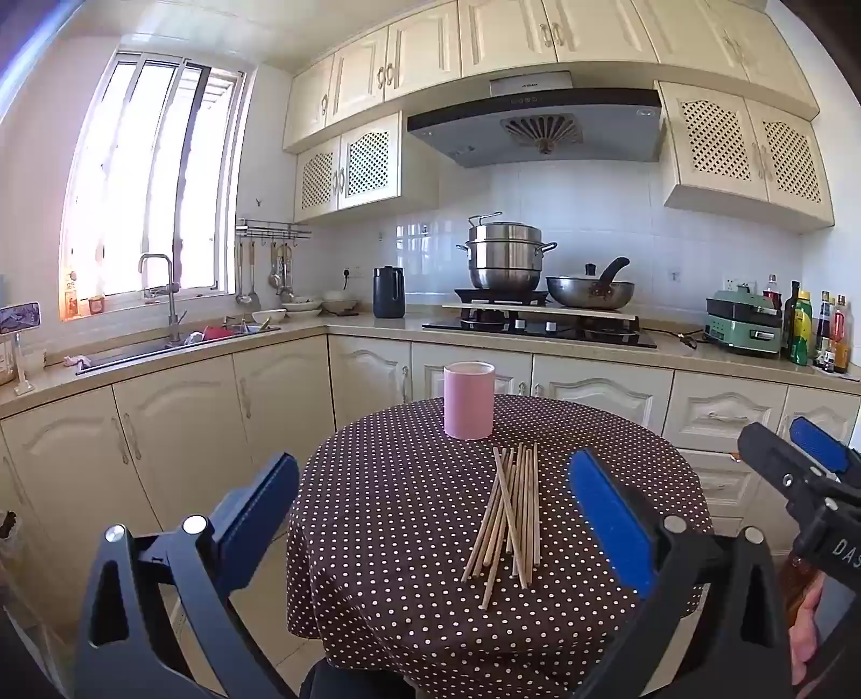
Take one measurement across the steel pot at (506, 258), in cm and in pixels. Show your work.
Physical size ≈ 29.1 cm
Edges: (465, 242), (541, 271)
Size in the image = sqrt((541 - 465)^2 + (271 - 242)^2) = 81 px
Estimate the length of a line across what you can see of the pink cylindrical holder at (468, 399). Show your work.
Physical size ≈ 8.0 cm
Edges: (443, 399), (494, 401)
Size in the image = sqrt((494 - 443)^2 + (401 - 399)^2) = 51 px
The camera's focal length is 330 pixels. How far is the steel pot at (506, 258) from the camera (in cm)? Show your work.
Distance from the camera = focal length * physical size / size in the image = 330 * 29.1 / 81 = 118.6 cm
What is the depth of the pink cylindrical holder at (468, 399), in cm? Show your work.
Distance from the camera = focal length * physical size / size in the image = 330 * 8.0 / 51 = 51.8 cm
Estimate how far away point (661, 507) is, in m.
0.300
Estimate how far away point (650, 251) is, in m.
1.109
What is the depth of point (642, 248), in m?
1.123
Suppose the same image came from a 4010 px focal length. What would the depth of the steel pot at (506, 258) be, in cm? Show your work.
Distance from the camera = focal length * physical size / size in the image = 4010 * 29.1 / 81 = 1440.6 cm
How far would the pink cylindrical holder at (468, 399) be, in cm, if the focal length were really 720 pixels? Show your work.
Distance from the camera = focal length * physical size / size in the image = 720 * 8.0 / 51 = 112.9 cm
